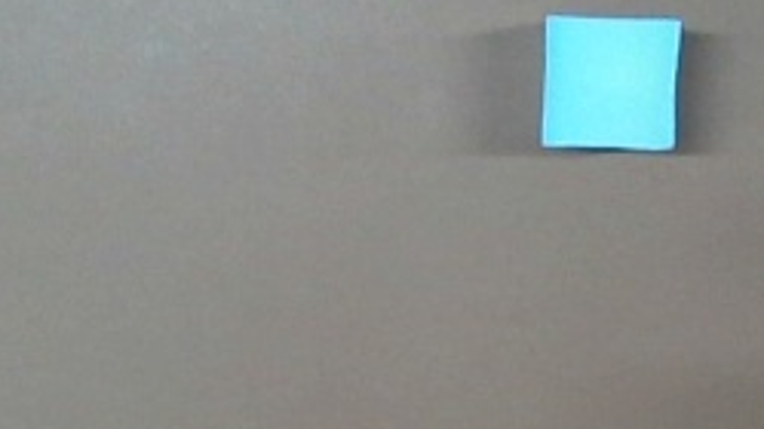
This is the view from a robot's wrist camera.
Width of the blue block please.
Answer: 6.0 centimetres
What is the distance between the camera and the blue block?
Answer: 54.1 centimetres
